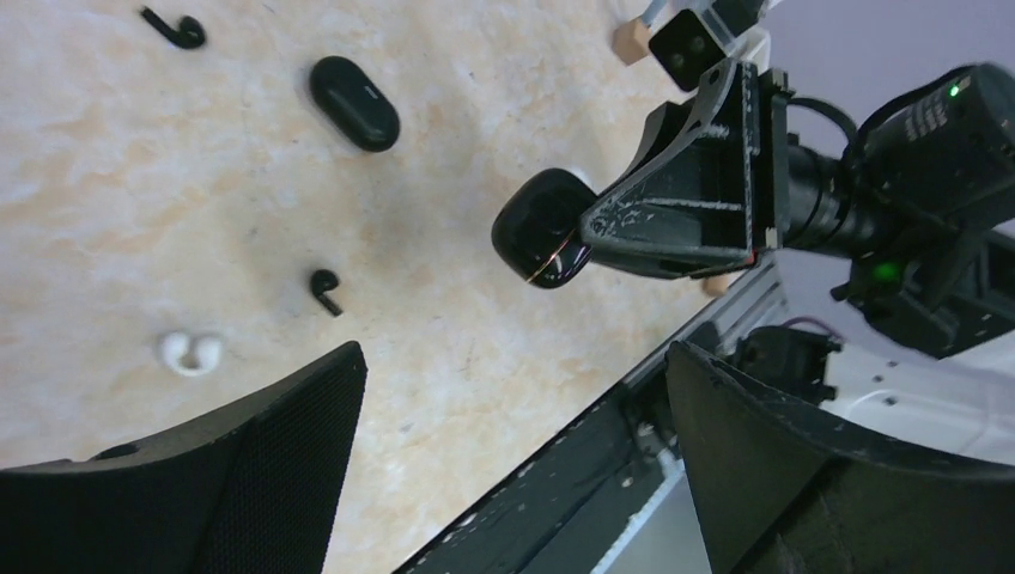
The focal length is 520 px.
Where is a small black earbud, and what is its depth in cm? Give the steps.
Location: (326, 281)
Edges: (323, 269), (326, 308)
Size in the image = √((326 - 323)² + (308 - 269)²) = 39 px
True size ≈ 2.4 cm
Distance from the camera = focal length · true size / size in the image = 520 · 2.4 / 39 = 32.0 cm
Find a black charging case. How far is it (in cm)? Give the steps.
Location: (353, 102)
Edges: (335, 122), (375, 85)
Size in the image = √((375 - 335)² + (122 - 85)²) = 54 px
True size ≈ 3.7 cm
Distance from the camera = focal length · true size / size in the image = 520 · 3.7 / 54 = 35.6 cm
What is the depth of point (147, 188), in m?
0.269
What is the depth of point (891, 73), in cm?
56.8
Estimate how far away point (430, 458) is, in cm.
35.9
